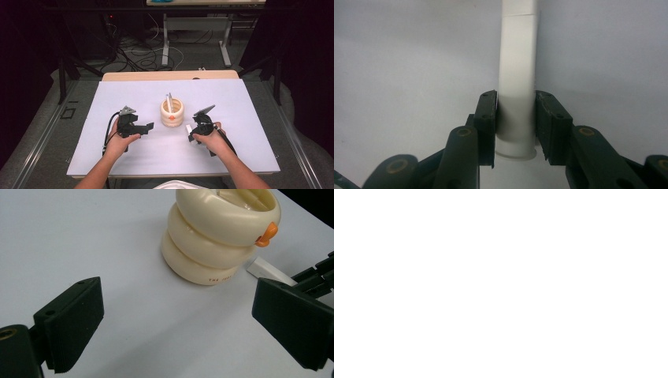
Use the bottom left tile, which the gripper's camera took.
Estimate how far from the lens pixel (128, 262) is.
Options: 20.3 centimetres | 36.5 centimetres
20.3 centimetres
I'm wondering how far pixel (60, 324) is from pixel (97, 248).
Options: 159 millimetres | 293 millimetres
159 millimetres
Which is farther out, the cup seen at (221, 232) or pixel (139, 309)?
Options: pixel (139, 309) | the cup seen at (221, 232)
pixel (139, 309)
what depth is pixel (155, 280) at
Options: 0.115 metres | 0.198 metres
0.198 metres
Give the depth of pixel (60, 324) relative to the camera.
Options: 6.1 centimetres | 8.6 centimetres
6.1 centimetres
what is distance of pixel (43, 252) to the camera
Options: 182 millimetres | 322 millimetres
182 millimetres
